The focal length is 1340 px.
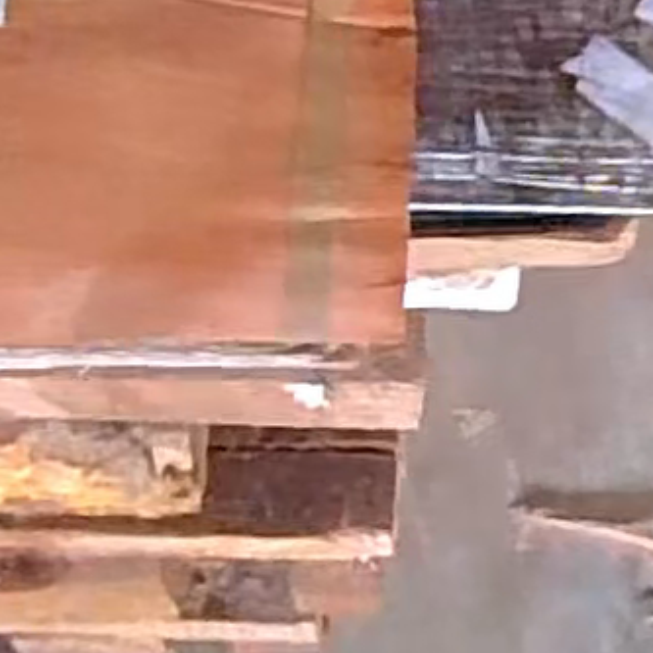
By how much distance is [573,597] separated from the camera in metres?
1.00

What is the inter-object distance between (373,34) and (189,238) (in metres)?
0.05

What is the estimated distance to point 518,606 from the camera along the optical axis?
1.00m

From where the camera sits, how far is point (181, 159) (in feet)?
0.81

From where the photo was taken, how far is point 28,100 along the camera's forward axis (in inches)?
10.04

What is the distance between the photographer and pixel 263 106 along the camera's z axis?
0.823 feet

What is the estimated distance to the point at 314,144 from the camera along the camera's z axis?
9.69 inches

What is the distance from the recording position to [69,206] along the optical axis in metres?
0.25

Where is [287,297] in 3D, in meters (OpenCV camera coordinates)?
(-0.007, -0.005, 0.235)

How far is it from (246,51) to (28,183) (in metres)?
0.05

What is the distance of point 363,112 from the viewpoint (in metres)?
0.25

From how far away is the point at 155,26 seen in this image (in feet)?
0.85

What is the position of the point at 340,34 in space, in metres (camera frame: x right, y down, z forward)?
(0.003, -0.056, 0.256)

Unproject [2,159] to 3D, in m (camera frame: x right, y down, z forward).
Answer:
(-0.060, -0.031, 0.251)
